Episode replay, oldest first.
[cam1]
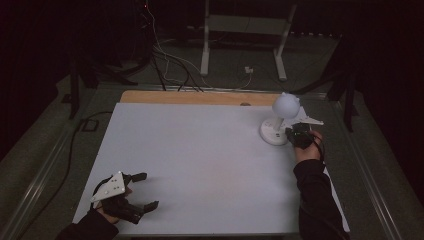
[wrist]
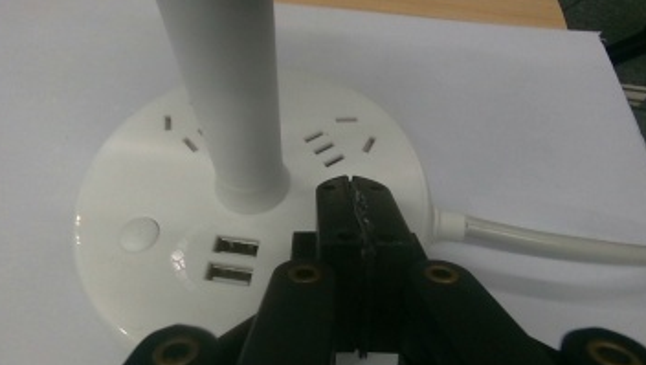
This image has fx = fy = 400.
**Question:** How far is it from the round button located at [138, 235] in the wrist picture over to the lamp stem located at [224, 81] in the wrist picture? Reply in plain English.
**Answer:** Close to 6.2 centimetres.

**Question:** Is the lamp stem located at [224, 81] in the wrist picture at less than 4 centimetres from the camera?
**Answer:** No

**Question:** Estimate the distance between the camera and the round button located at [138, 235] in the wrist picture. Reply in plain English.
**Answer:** It's about 12.0 centimetres away.

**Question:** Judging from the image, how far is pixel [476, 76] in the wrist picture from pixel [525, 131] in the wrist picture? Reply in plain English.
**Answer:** 4.1 centimetres

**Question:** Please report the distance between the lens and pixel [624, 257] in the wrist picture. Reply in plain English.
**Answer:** 13.8 centimetres, roughly.

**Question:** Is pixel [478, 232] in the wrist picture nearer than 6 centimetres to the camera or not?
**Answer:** No

